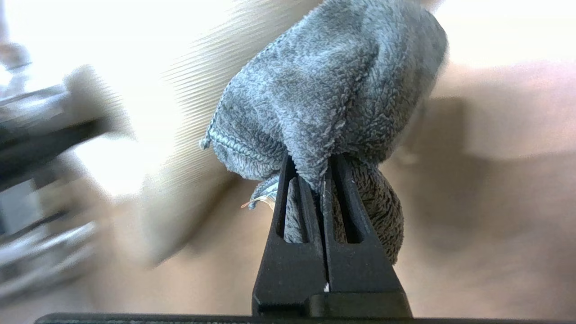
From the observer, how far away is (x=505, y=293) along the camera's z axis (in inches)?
9.31

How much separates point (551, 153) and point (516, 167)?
0.85 inches

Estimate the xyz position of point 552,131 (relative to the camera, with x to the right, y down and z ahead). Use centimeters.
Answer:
(17.7, -2.1, 19.3)

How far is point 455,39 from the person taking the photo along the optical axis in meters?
0.214

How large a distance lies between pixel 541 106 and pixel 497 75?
3.4 cm

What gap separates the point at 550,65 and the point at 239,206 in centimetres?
37.3

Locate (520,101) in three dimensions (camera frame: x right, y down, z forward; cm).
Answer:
(16.1, -4.3, 19.9)

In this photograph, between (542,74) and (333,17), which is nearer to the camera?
(333,17)

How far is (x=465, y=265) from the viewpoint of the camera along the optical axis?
253 mm

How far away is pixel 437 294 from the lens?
0.277 meters

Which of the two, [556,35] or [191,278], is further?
[191,278]

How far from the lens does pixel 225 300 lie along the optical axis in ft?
1.736

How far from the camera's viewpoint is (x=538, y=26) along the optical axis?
18.4 cm

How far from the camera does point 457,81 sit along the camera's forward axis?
22.1 centimetres

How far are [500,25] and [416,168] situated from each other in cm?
12.2

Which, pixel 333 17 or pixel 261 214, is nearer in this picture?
pixel 333 17

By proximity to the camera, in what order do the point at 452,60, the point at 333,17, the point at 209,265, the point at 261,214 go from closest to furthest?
1. the point at 333,17
2. the point at 452,60
3. the point at 261,214
4. the point at 209,265

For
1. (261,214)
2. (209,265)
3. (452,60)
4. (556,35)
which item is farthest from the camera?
(209,265)

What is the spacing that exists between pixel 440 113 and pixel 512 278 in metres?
0.144

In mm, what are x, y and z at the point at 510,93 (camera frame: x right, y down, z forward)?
(156, -49, 202)

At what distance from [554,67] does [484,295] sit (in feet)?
0.609

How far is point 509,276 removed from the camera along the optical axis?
0.759 feet

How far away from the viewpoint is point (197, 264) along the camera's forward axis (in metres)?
0.566
